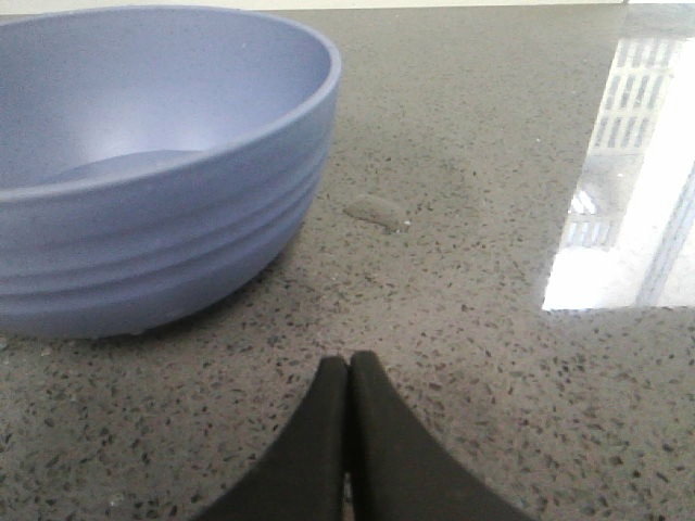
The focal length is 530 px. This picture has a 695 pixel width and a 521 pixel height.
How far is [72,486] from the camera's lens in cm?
13.2

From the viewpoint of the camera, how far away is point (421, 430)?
0.082 metres

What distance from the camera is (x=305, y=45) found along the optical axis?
0.615ft

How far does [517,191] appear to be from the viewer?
0.242 metres

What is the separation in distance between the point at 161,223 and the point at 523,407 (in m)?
0.108

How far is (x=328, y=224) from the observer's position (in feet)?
0.727

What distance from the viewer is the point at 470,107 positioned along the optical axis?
1.048 ft

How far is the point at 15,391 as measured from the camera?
154 millimetres

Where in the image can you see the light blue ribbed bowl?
[140,164]

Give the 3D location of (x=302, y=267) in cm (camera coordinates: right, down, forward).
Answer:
(-1.8, 0.7, 19.9)

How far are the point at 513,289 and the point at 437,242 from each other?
1.44 inches

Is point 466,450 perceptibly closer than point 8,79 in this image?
Yes

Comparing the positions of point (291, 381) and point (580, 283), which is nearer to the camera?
point (291, 381)

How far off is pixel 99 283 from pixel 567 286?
5.97 inches

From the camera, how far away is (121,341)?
0.553 feet

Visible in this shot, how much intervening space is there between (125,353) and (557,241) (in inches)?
6.38

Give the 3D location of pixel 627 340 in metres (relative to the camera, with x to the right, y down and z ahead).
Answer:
(0.087, 0.029, 0.169)

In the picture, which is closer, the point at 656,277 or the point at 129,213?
the point at 129,213
